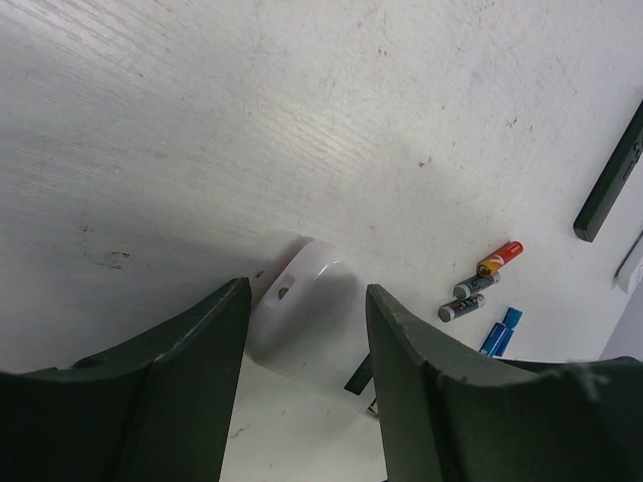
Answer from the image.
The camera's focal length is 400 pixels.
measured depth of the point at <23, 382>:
4.2 cm
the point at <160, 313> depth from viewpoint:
13.4 cm
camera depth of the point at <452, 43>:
17.8 cm
